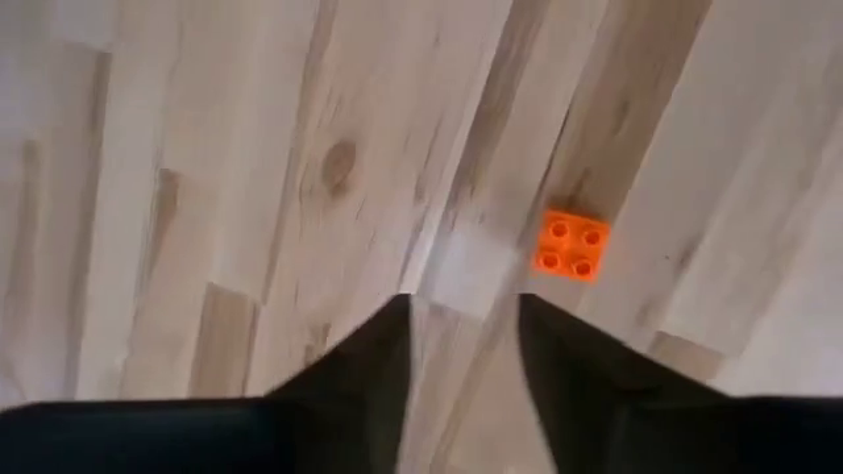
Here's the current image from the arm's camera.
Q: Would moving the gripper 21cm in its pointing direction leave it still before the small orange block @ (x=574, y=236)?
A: No.
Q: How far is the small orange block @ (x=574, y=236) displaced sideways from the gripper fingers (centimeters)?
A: Approximately 6.3cm right.
